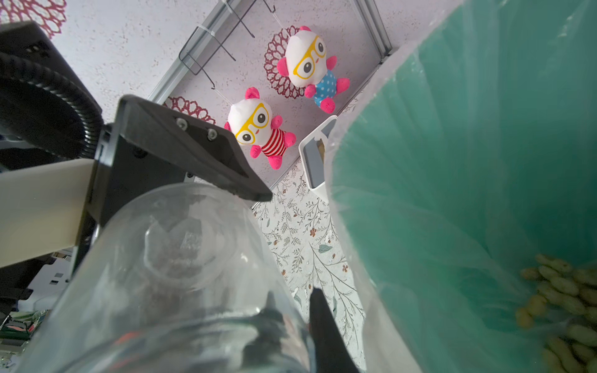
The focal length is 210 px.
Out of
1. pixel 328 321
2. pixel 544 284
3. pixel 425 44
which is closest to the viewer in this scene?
pixel 328 321

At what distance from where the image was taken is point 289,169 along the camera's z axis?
0.65 m

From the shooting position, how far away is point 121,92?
49.6 centimetres

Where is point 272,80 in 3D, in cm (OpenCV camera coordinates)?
(-6.8, -27.1, 59.3)

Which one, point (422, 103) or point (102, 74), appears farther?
point (102, 74)

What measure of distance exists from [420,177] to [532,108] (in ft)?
0.28

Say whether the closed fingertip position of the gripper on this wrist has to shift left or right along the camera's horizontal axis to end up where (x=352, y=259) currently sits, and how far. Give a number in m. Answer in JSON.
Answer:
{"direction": "right", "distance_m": 0.023}

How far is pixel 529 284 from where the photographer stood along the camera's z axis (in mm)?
201

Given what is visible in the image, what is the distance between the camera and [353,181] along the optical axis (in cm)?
11.8

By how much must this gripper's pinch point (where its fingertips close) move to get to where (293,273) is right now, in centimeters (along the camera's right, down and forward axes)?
(-0.6, 12.9, 34.7)

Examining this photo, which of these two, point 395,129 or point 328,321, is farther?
point 395,129

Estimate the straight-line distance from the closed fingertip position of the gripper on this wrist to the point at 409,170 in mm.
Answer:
118

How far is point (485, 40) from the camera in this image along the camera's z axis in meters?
0.13

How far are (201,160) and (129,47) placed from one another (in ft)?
1.82

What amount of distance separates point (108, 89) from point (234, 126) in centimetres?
29.5

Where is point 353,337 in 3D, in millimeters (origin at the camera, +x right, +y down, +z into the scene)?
(86, 215, 310)

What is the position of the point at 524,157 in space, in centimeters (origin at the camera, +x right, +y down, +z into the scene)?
(18.5, -1.9, 16.9)

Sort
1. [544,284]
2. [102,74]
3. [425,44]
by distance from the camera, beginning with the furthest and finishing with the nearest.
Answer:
[102,74] > [544,284] > [425,44]

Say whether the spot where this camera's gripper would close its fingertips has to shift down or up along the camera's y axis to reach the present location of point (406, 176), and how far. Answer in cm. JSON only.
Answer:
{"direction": "up", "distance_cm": 5.5}

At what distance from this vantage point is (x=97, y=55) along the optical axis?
45.3 centimetres

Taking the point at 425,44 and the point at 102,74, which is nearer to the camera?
the point at 425,44

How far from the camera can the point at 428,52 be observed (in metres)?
0.13

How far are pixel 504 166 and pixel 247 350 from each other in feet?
0.74

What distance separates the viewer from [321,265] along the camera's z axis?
16.04 inches

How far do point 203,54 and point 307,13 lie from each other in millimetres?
288

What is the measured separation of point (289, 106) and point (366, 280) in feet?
2.04

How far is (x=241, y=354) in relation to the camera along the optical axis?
0.200 ft
